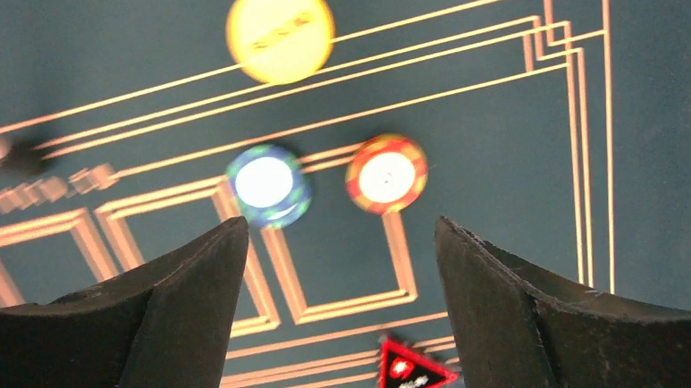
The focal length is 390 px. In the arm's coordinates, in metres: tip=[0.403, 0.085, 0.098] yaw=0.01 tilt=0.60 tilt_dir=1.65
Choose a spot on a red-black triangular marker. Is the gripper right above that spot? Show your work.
Red-black triangular marker: at (414, 366)
Spot straight below the gripper: (344, 195)
Gap right in the picture: about 0.046 m
Gap up in the picture: about -0.119 m
Picture right, in the arm's axes = (cos(yaw), sin(yaw)) = (cos(0.01), sin(0.01)) = (1.000, 0.010)
Picture up, in the arm's axes = (-sin(yaw), cos(yaw)) = (-0.010, 1.000)
Move = gap right * picture right + gap up * picture up = 0.046 * (1.000, 0.010) + (-0.119) * (-0.010, 1.000) = (0.047, -0.119) m
New position = tip + move = (0.403, 0.085) + (0.047, -0.119) = (0.450, -0.034) m
Distance to move = sqrt(0.047^2 + (-0.119)^2) = 0.128 m
Lined up (within 0.02 m)? 0.128 >= 0.02, so no
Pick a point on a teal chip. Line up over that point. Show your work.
Teal chip: at (267, 185)
Spot straight below the gripper: (344, 195)
Gap right in the picture: about -0.042 m
Gap up in the picture: about 0.007 m
Picture right, in the arm's axes = (cos(yaw), sin(yaw)) = (cos(0.01), sin(0.01)) = (1.000, 0.010)
Picture up, in the arm's axes = (-sin(yaw), cos(yaw)) = (-0.010, 1.000)
Move = gap right * picture right + gap up * picture up = -0.042 * (1.000, 0.010) + 0.007 * (-0.010, 1.000) = (-0.042, 0.007) m
New position = tip + move = (0.403, 0.085) + (-0.042, 0.007) = (0.361, 0.092) m
Distance to move = sqrt((-0.042)^2 + 0.007^2) = 0.043 m
Already lined up (within 0.02 m)? 0.043 >= 0.02, so no
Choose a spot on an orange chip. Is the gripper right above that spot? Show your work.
Orange chip: at (387, 173)
Spot straight below the gripper: (344, 195)
Gap right in the picture: about 0.023 m
Gap up in the picture: about 0.016 m
Picture right, in the arm's axes = (cos(yaw), sin(yaw)) = (cos(0.01), sin(0.01)) = (1.000, 0.010)
Picture up, in the arm's axes = (-sin(yaw), cos(yaw)) = (-0.010, 1.000)
Move = gap right * picture right + gap up * picture up = 0.023 * (1.000, 0.010) + 0.016 * (-0.010, 1.000) = (0.023, 0.016) m
New position = tip + move = (0.403, 0.085) + (0.023, 0.016) = (0.426, 0.101) m
Distance to move = sqrt(0.023^2 + 0.016^2) = 0.028 m
Lined up (within 0.02 m)? 0.028 >= 0.02, so no
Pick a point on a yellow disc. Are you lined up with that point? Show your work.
Yellow disc: at (280, 30)
Spot straight below the gripper: (344, 195)
Gap right in the picture: about -0.032 m
Gap up in the picture: about 0.087 m
Picture right, in the arm's axes = (cos(yaw), sin(yaw)) = (cos(0.01), sin(0.01)) = (1.000, 0.010)
Picture up, in the arm's axes = (-sin(yaw), cos(yaw)) = (-0.010, 1.000)
Move = gap right * picture right + gap up * picture up = -0.032 * (1.000, 0.010) + 0.087 * (-0.010, 1.000) = (-0.033, 0.087) m
New position = tip + move = (0.403, 0.085) + (-0.033, 0.087) = (0.370, 0.172) m
Distance to move = sqrt((-0.033)^2 + 0.087^2) = 0.093 m
Lined up (within 0.02 m)? 0.093 >= 0.02, so no
